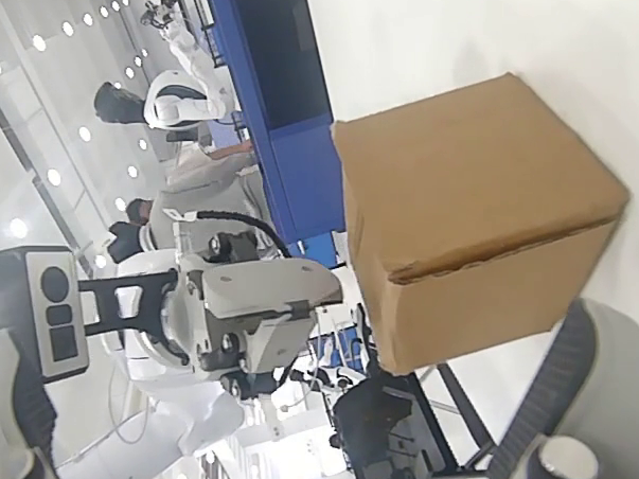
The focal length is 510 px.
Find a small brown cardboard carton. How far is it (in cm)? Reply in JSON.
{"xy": [478, 209], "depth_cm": 17.1}
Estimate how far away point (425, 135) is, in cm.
19.9
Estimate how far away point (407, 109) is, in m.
0.211
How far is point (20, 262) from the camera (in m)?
0.239
